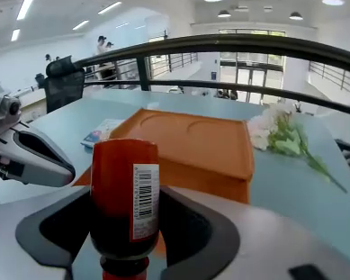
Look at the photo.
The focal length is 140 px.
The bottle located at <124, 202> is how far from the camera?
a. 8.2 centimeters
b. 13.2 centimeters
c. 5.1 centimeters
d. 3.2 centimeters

a. 8.2 centimeters

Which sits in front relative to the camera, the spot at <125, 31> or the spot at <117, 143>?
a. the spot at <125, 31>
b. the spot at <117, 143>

b. the spot at <117, 143>

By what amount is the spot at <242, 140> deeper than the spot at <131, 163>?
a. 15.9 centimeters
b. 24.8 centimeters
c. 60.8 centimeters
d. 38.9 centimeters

a. 15.9 centimeters

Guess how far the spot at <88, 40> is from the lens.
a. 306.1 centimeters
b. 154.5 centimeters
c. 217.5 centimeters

a. 306.1 centimeters

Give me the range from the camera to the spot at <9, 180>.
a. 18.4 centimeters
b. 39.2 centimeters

a. 18.4 centimeters

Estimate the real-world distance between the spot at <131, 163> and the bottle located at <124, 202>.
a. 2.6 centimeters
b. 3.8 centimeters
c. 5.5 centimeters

a. 2.6 centimeters

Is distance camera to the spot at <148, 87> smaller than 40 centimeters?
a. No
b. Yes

a. No

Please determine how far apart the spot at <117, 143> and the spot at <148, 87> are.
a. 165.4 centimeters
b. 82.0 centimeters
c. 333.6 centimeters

b. 82.0 centimeters

